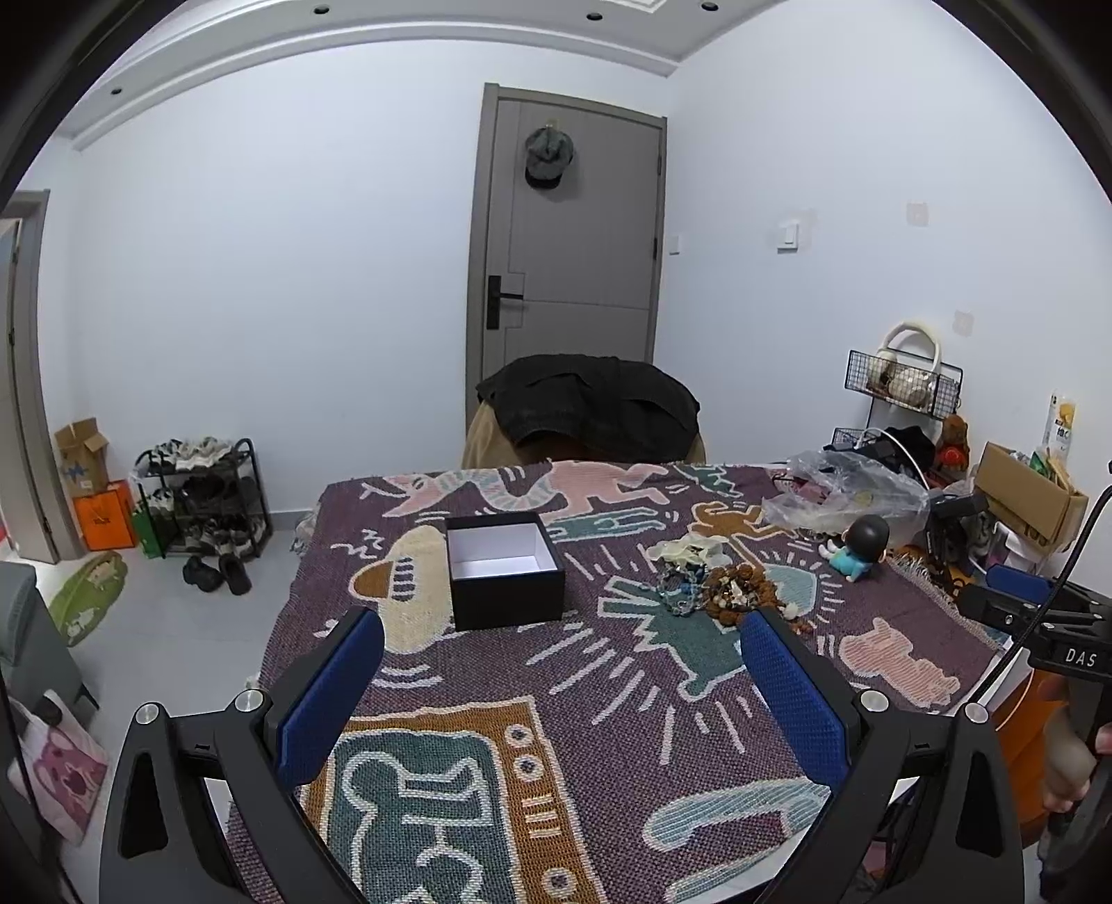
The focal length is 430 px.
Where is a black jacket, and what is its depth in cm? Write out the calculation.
Location: (623, 409)
Edges: (477, 386), (697, 423)
Span in pixels = sqrt((697 - 477)**2 + (423 - 386)**2) = 223 px
Physical span ~ 49.3 cm
Distance = focal length * physical span / span in pixels = 430 * 49.3 / 223 = 95.1 cm
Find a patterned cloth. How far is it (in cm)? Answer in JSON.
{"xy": [600, 754], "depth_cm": 26.2}
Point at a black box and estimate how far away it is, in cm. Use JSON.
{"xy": [504, 560], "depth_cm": 48.3}
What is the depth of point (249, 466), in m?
1.569
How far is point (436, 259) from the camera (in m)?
1.547
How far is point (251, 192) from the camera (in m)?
1.128
